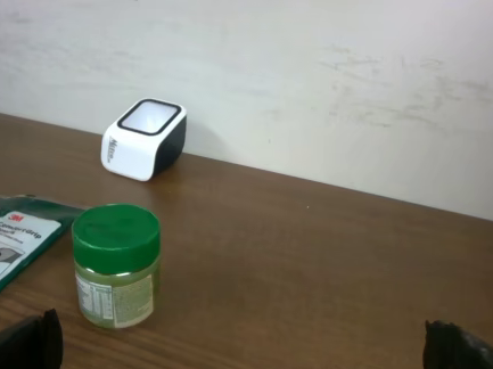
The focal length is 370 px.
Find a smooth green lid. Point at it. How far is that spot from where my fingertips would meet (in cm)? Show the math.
Where the fingertips would meet: pixel (233, 339), depth ≈ 9.5 cm
Smooth green lid: pixel (117, 227), depth ≈ 28.3 cm
Forward = object depth − fingertip depth = 28.3 − 9.5 = 18.8 cm
Right of the fingertips ≈ -8.9 cm
Down from the fingertips ≈ -1.7 cm
Total distance = √(forward² + right² + down²) = √(18.8² + (-8.9)² + (-1.7)²) = 20.9 cm
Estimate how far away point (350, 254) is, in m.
0.444
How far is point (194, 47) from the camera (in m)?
0.566
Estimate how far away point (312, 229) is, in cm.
48.3
